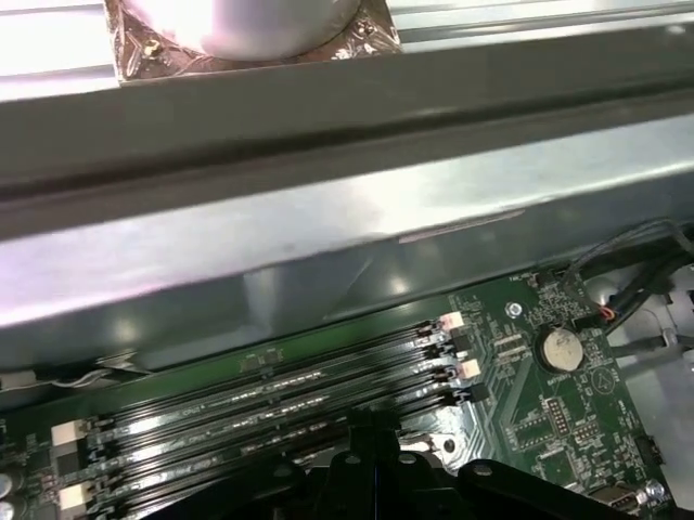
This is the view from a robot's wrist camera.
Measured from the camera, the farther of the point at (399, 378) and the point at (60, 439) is the point at (399, 378).
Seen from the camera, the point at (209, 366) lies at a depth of 17.5 cm.
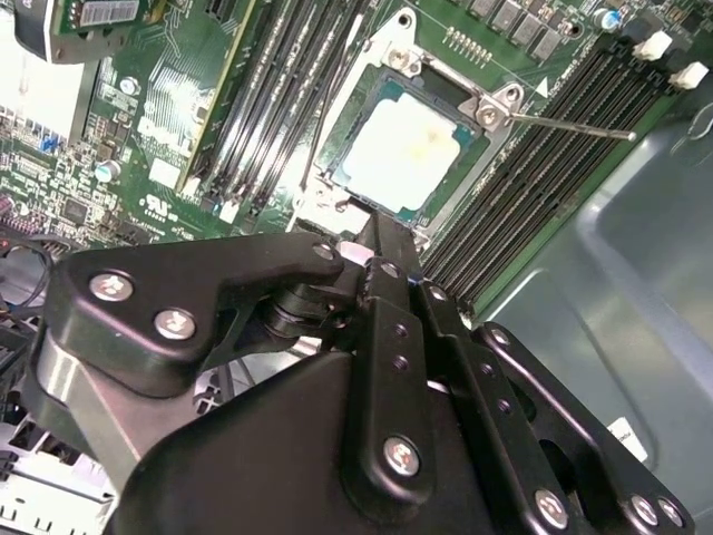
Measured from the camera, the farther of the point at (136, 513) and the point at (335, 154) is the point at (335, 154).
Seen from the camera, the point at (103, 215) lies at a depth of 23.3 cm.
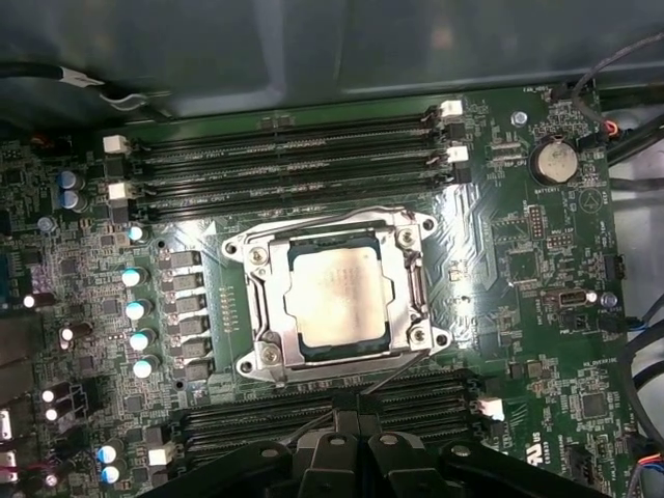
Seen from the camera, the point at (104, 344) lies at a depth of 19.1 cm.
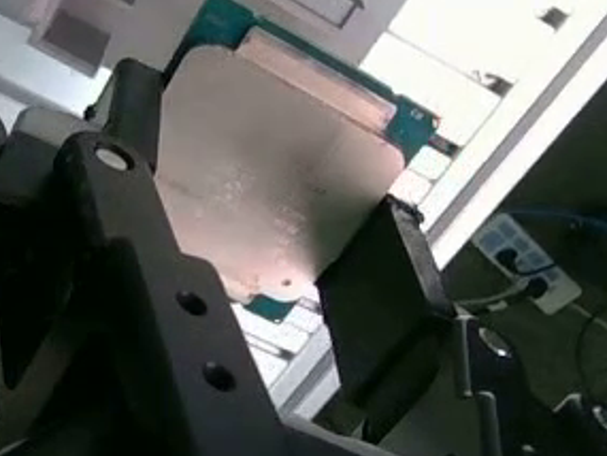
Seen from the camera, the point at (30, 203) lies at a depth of 10.1 cm.
